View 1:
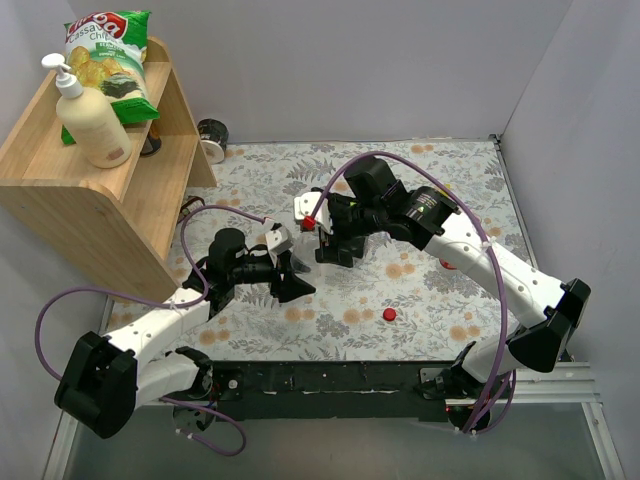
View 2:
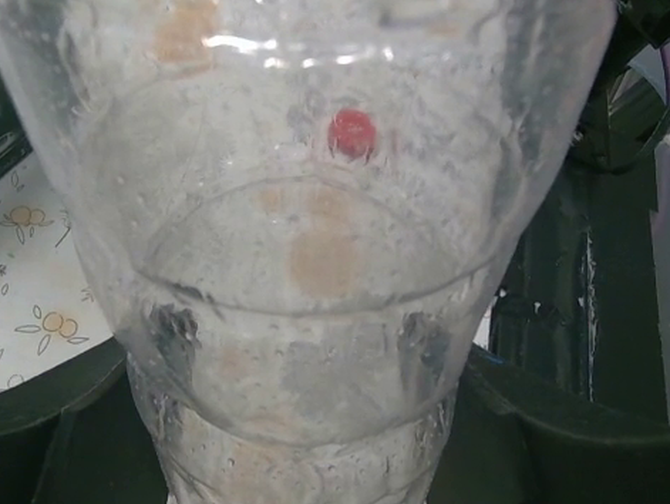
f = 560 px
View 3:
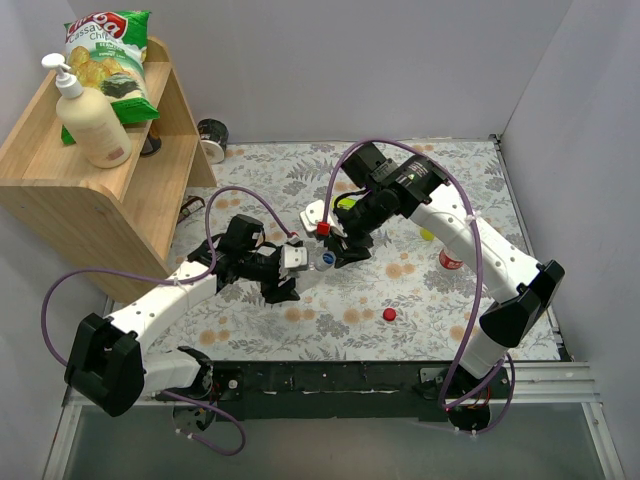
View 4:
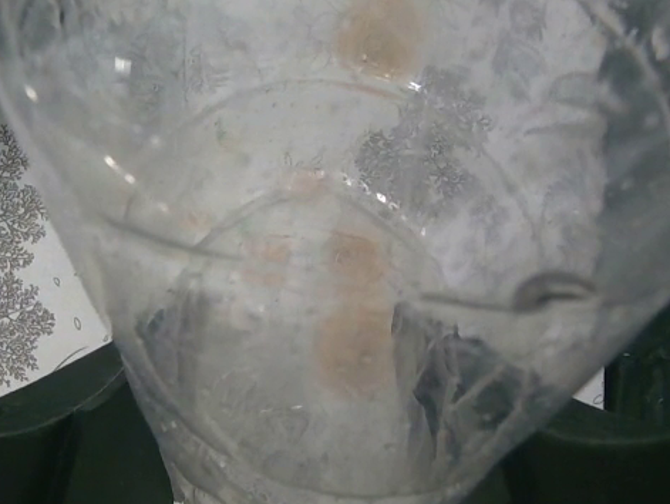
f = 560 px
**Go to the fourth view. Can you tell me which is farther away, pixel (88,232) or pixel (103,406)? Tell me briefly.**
Comparing pixel (88,232) with pixel (103,406), the object at greater depth is pixel (88,232).

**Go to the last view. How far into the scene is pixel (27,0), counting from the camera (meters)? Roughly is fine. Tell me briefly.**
From the lens, pixel (27,0) is about 0.25 m away.

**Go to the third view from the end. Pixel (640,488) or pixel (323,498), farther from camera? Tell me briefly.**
Of pixel (640,488) and pixel (323,498), the more distant from the viewpoint is pixel (323,498).

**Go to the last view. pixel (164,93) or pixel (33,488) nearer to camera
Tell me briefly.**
Depth-wise, of pixel (164,93) and pixel (33,488), the nearer is pixel (33,488).

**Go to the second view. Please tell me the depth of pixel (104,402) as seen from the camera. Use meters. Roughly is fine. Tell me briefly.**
Pixel (104,402) sits 0.08 m from the camera.

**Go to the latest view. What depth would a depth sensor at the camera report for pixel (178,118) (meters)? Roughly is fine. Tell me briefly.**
The range from the camera to pixel (178,118) is 0.26 m.

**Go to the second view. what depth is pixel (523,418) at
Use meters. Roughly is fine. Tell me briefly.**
The estimated depth of pixel (523,418) from the camera is 0.07 m.

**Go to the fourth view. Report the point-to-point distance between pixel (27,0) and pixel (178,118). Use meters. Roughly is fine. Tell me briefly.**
Pixel (27,0) and pixel (178,118) sit about 0.09 m from each other.

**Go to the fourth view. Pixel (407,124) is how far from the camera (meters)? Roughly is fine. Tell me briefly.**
Seen from the camera, pixel (407,124) lies at a depth of 0.27 m.

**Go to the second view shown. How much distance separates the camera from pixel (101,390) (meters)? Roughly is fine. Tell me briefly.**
Pixel (101,390) lies at roughly 0.08 m from the camera.

